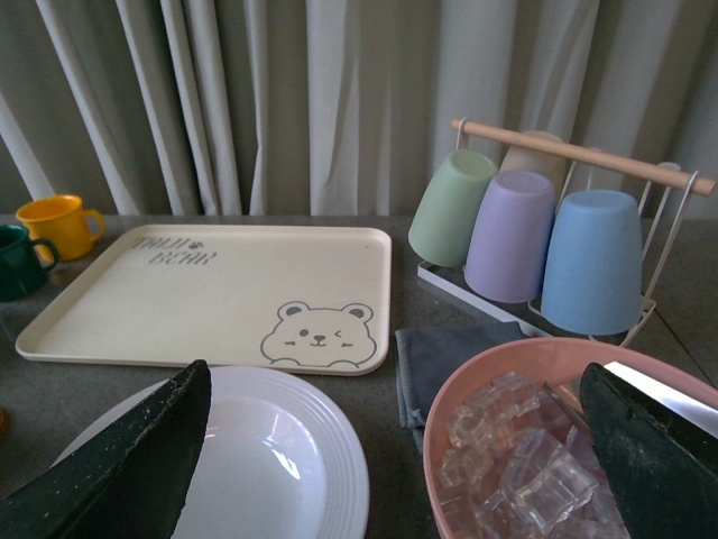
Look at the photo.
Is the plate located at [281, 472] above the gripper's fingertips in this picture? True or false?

false

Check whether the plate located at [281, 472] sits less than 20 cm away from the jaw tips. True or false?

false

